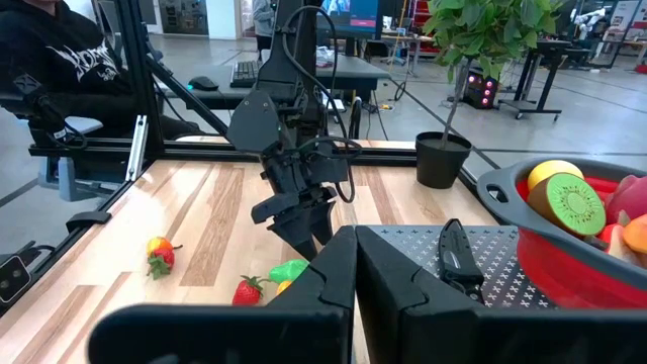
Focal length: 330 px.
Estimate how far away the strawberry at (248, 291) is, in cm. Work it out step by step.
Real size ≈ 3.2 cm
Edges: (238, 287), (261, 296)
Size in pixels = √((261 - 238)² + (296 - 287)²) = 25 px
Depth = focal length · real size / size in pixels = 330 · 3.2 / 25 = 42.2 cm
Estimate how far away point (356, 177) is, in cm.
76.0
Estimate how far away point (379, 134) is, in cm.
345.1
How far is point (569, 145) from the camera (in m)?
3.520
